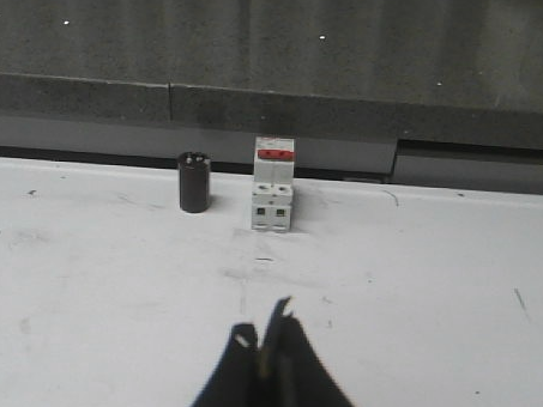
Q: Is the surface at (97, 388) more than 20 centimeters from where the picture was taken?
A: yes
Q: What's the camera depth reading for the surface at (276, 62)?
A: Maybe 61.9 centimeters.
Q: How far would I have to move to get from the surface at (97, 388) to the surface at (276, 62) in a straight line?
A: My estimate is 37.5 centimeters.
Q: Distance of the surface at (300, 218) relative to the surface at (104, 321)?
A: The distance is about 20.7 centimeters.
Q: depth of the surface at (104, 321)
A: 43.6 centimeters from the camera.
